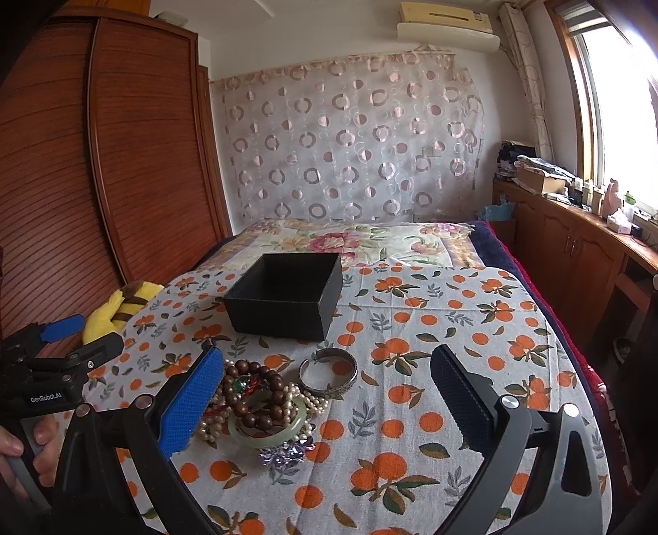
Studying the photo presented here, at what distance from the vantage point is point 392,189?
2.025m

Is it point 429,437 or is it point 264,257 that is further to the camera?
point 264,257

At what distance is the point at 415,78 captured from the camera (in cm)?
149.2

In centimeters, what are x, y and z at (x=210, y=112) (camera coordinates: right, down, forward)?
(-109.6, -154.2, 180.0)

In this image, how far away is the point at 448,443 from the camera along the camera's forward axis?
0.524ft

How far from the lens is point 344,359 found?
0.265 metres

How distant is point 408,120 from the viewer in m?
1.693

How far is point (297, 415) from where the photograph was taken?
0.187 m

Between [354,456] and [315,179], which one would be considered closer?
[354,456]

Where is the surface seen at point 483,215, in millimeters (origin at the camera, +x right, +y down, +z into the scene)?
(1140, -461, 1567)

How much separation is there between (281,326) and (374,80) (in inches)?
84.22

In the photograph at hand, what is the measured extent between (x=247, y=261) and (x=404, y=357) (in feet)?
3.240

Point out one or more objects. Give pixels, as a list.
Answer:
- green bangle [267,431]
- black box [287,296]
- silver bangle [329,372]

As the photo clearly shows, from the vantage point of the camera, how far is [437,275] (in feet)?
1.262

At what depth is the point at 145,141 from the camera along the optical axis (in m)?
0.769

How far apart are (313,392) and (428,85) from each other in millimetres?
2258

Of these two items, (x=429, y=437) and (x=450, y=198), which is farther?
(x=450, y=198)

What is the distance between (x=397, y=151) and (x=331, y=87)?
0.787m
